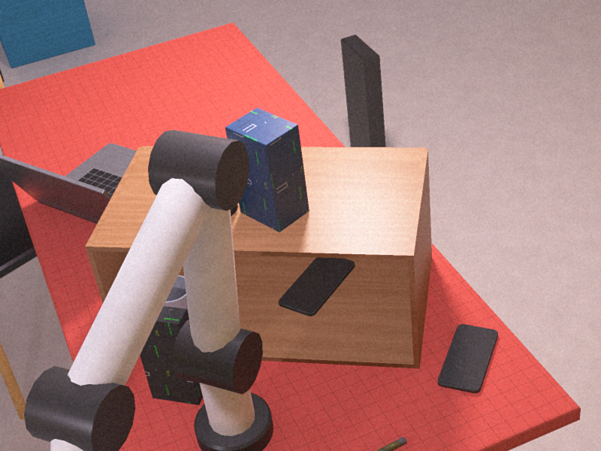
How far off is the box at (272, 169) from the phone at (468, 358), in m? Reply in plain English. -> Straight-line distance, the phone at (468, 358) to the box at (272, 169): 0.45 m.
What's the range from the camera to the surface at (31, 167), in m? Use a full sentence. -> The camera sees the surface at (31, 167) at a depth of 1.84 m.
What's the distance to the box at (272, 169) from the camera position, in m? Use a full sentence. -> In camera coordinates, the box at (272, 169) has a depth of 1.47 m.
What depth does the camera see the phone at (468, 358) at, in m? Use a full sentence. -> Seen from the camera, the phone at (468, 358) lies at a depth of 1.60 m.
